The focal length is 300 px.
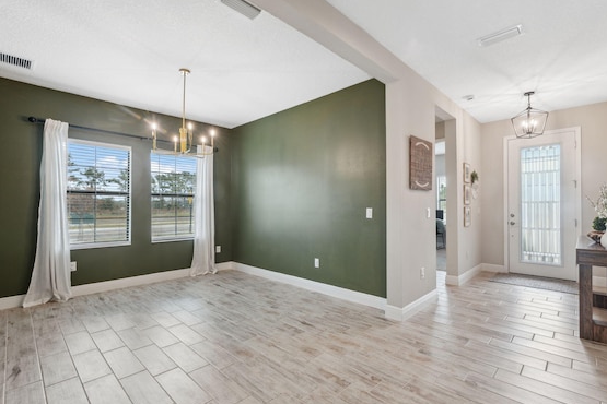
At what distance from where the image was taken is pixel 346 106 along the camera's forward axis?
4.09 meters

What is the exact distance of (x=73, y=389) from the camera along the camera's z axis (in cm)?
212

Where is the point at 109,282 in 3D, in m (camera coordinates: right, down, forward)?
(-2.83, 1.19, 4.56)

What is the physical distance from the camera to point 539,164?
4955 millimetres

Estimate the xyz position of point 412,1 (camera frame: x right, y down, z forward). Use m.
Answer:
(0.84, -1.54, 2.31)

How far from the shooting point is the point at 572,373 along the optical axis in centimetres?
213

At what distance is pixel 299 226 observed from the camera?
4.70 metres

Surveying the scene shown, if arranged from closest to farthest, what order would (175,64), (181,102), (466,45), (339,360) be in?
(339,360), (466,45), (175,64), (181,102)

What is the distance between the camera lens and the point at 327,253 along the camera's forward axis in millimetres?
4283

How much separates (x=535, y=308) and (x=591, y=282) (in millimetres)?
980

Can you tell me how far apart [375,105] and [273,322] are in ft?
9.29

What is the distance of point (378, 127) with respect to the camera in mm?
3730

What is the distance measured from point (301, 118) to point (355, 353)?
11.1ft

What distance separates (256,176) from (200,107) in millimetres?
1443

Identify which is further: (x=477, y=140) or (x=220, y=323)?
(x=477, y=140)

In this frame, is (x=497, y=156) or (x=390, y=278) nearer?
(x=390, y=278)

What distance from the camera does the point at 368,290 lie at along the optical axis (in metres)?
3.79

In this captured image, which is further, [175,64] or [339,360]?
[175,64]

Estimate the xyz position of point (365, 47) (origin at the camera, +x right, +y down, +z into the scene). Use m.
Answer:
(0.57, -1.39, 2.72)

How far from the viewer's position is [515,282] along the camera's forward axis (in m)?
4.61

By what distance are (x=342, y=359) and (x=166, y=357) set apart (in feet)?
4.75

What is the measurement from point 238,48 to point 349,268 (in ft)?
9.44

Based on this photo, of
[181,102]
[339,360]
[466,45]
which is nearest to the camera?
[339,360]
